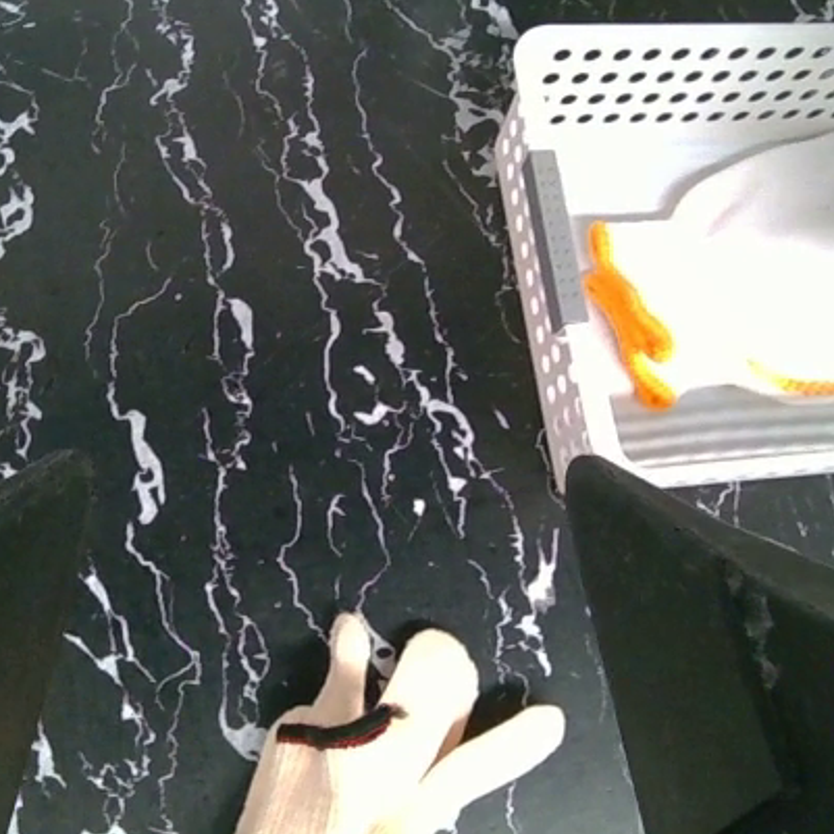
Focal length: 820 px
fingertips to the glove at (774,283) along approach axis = 21.7cm.
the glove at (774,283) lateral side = Right.
